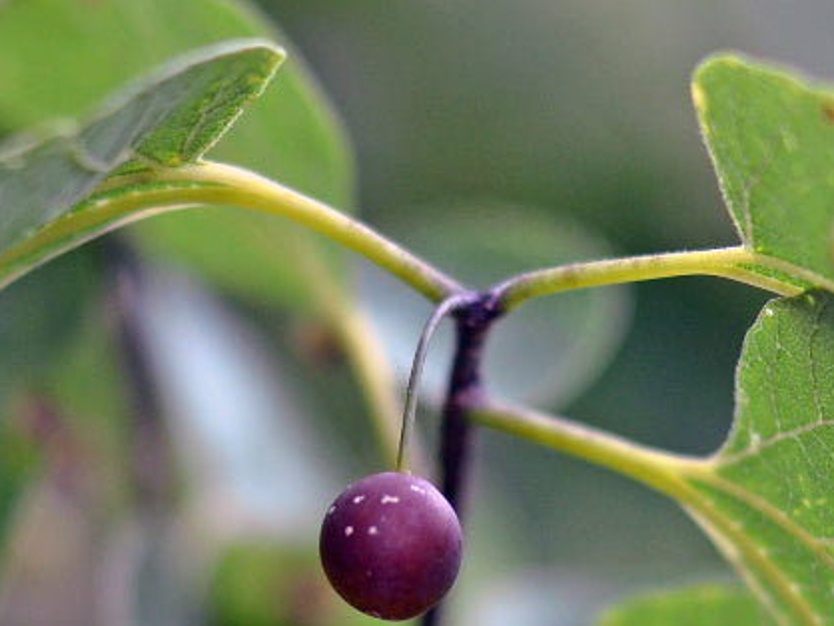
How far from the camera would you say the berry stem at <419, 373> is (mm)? 114 mm
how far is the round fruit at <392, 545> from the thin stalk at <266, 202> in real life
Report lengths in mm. 23 mm
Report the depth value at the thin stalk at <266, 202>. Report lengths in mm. 120 mm
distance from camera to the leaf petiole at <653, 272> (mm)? 116 mm
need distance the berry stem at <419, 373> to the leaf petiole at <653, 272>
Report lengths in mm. 14 mm
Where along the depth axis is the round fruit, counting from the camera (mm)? 110 mm
